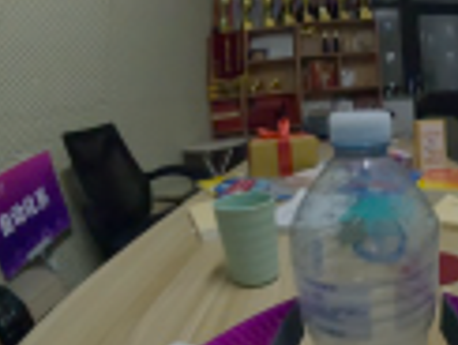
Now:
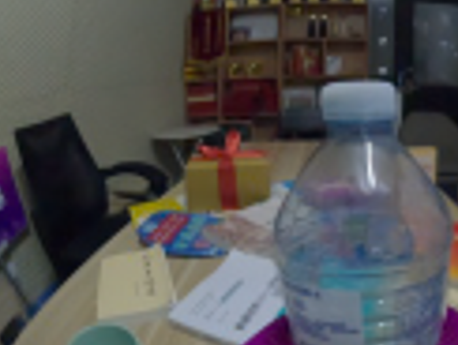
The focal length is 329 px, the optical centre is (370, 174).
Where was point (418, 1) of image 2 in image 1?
[421, 14]
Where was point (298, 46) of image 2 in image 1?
[314, 62]
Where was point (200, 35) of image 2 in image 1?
[221, 56]
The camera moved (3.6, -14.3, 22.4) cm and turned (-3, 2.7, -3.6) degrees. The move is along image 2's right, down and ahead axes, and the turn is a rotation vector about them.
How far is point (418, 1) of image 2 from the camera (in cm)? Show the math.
Same point in image 1: (421, 14)
Lens distortion: too large to triangulate
Depth ≈ 313.1 cm
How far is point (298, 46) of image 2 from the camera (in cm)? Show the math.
Same point in image 1: (314, 62)
Lens distortion: too large to triangulate
Depth ≈ 292.0 cm
